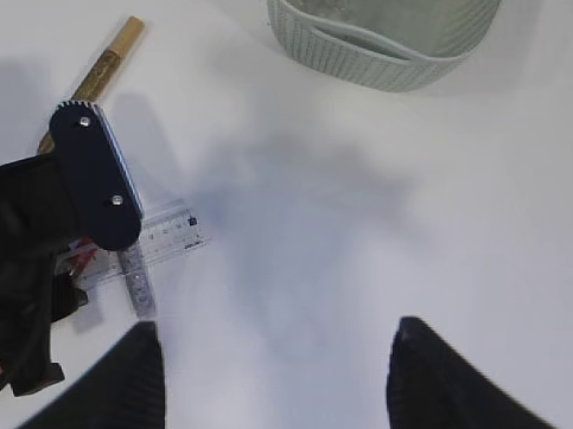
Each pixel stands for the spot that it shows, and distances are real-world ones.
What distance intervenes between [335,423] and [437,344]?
0.322 metres

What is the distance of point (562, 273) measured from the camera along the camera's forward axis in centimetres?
43.8

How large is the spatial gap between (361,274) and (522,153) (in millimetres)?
159

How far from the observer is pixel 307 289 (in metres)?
0.417

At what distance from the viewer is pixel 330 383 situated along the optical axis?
407 millimetres

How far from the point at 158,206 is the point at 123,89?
0.093 meters

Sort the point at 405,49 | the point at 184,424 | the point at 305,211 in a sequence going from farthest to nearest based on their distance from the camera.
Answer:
the point at 305,211, the point at 184,424, the point at 405,49

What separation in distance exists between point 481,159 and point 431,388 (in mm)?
383

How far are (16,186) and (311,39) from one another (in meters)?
0.209

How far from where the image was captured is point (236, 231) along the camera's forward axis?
0.420m

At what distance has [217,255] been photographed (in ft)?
1.364

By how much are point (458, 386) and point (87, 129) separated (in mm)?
221

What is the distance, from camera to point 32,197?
0.890 feet

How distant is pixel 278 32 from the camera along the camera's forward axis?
42.3cm

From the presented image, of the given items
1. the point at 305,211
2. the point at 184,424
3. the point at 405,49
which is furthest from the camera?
the point at 305,211

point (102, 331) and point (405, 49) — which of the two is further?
point (102, 331)

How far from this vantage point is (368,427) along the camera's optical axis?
15.91 inches

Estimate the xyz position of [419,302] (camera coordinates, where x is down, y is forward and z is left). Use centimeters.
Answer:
(6.4, 42.3, -9.6)

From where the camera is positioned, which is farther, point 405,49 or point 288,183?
point 288,183

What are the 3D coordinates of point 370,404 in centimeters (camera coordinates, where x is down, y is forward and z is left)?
(13.2, 40.7, -5.8)

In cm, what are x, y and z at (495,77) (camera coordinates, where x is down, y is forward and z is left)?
(-10.8, 46.2, -16.4)

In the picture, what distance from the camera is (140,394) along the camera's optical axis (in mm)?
98
